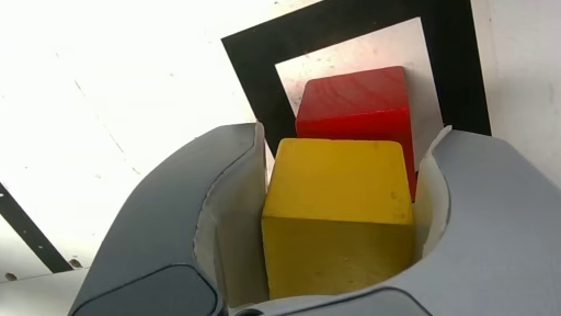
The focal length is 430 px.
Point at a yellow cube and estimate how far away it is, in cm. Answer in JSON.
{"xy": [336, 213], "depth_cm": 10.9}
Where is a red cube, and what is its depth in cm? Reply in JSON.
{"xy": [361, 105], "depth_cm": 15.4}
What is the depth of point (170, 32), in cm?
18.7
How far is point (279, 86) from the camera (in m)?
0.191
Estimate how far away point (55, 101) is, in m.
0.219
